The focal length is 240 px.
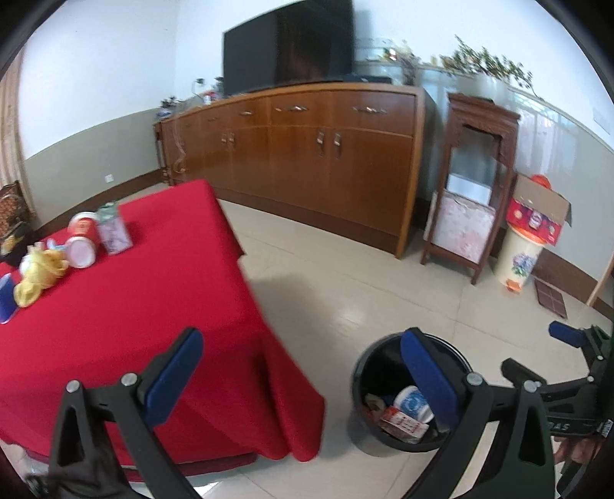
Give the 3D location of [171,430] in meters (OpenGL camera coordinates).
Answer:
(-0.161, -0.211, -0.206)

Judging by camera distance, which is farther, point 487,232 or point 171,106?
point 171,106

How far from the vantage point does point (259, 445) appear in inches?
11.42

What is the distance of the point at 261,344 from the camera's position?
0.187m

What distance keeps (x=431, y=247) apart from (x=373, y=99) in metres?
0.688

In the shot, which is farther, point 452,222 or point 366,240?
point 366,240

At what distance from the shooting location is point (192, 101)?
1.923 m

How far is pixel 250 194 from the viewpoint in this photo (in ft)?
4.865

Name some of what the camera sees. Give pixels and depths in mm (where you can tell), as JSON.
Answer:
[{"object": "small clear pack", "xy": [113, 230]}, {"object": "hanging red tablecloth", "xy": [127, 307], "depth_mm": 192}, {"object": "red-and-white cup", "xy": [81, 240]}, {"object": "yellow crumpled wrapper", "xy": [37, 273]}]

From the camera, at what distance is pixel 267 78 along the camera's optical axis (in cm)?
123.8

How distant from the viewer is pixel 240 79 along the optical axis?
4.447 feet

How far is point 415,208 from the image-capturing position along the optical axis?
96.7 cm

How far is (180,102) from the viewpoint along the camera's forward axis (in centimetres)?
198.9

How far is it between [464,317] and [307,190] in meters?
0.961

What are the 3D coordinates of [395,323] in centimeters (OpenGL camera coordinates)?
(32.7, -20.8, -73.9)

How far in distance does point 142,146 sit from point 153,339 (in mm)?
2945

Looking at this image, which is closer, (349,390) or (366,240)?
(349,390)

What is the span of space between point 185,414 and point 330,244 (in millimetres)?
1023
